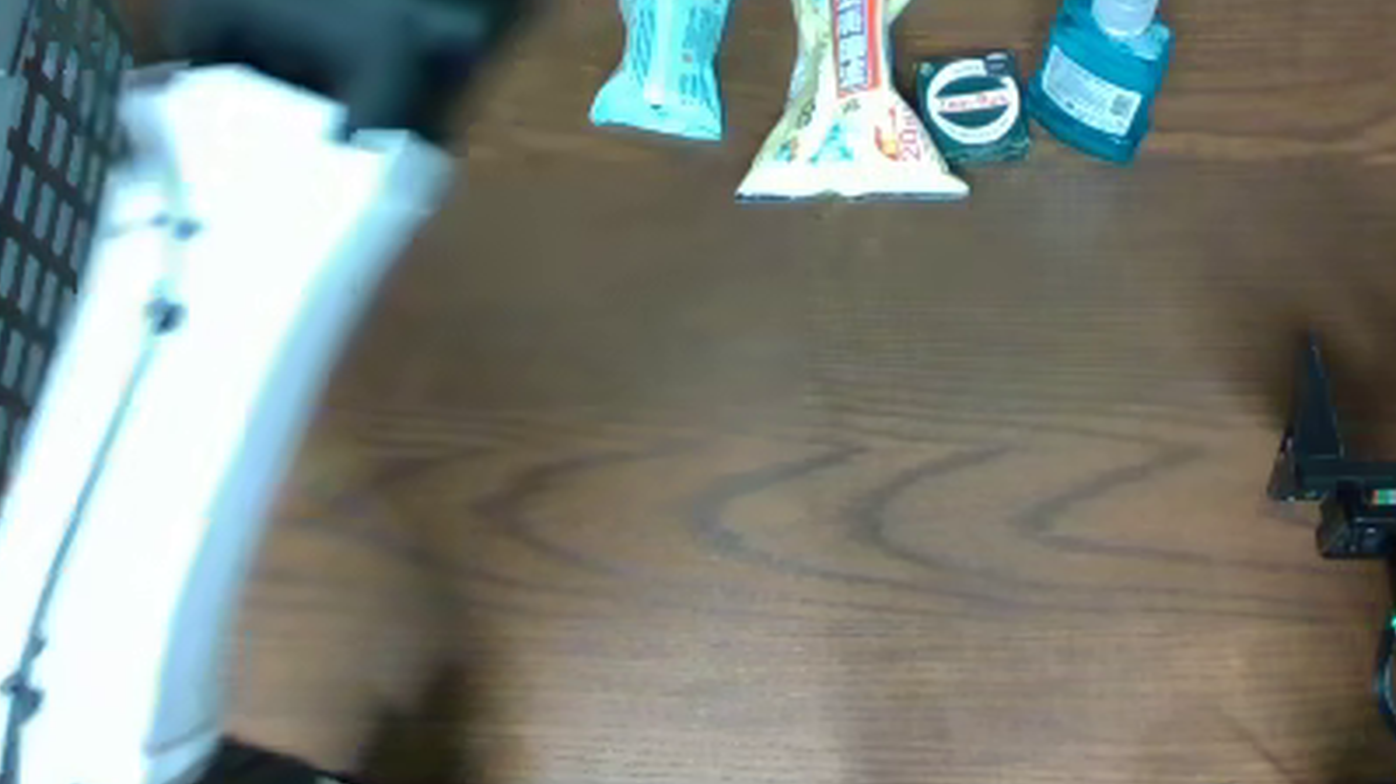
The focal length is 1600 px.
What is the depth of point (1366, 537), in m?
0.720
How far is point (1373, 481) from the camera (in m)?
0.698
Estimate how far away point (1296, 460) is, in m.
0.708
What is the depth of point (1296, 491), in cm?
72.6
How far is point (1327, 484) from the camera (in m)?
0.717
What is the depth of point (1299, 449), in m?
0.708
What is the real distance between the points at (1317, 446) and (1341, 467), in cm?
1.4
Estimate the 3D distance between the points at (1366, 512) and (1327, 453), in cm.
3.0
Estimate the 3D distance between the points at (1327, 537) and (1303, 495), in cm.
2.3
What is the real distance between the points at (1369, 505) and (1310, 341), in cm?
9.1
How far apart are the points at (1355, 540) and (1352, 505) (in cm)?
3.6
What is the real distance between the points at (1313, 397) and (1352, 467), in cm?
4.0
